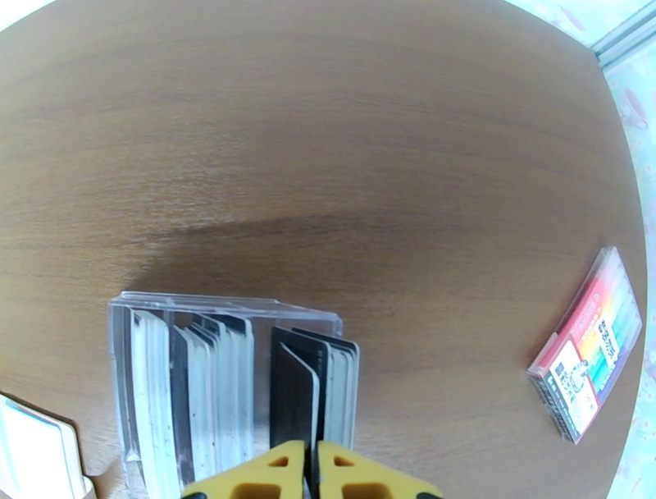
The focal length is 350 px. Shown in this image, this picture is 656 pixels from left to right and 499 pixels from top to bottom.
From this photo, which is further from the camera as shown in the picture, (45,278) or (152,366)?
(45,278)

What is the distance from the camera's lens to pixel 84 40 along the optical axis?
6.81 inches

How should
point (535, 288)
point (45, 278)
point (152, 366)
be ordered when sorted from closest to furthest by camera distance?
point (152, 366) < point (45, 278) < point (535, 288)

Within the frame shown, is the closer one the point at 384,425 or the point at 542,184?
the point at 384,425

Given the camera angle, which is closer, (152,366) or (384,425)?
(152,366)

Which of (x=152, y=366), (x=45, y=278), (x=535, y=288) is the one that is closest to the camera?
(x=152, y=366)

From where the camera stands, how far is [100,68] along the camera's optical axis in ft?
0.574

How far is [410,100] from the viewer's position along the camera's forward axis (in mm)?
201

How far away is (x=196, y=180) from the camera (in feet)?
0.597

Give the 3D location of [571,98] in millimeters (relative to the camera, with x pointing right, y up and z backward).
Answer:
(242, 168, -227)

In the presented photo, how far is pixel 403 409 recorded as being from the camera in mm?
192

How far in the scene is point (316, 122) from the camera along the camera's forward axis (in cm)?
19.2

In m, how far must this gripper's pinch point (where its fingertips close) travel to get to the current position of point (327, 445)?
0.009

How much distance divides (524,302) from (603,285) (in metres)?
0.084

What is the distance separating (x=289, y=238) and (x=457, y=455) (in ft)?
0.591

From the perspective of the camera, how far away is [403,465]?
19.1 centimetres

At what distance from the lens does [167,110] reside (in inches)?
7.14

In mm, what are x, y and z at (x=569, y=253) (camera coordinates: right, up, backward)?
(191, 14, -213)

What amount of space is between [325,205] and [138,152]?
120 mm

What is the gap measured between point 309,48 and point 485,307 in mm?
205

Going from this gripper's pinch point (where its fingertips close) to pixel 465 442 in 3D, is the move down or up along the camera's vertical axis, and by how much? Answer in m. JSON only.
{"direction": "down", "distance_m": 0.066}

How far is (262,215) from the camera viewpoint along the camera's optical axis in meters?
0.186

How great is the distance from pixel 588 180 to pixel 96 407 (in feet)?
1.359

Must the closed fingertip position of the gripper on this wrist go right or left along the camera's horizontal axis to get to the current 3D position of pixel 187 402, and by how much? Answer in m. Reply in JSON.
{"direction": "left", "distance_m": 0.052}

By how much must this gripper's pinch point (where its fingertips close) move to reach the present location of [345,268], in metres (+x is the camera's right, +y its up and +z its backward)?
(0.010, 0.050, -0.101)

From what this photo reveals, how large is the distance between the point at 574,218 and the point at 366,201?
0.583 feet

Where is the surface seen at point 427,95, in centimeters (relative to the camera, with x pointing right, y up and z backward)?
(7.1, 11.9, -20.3)
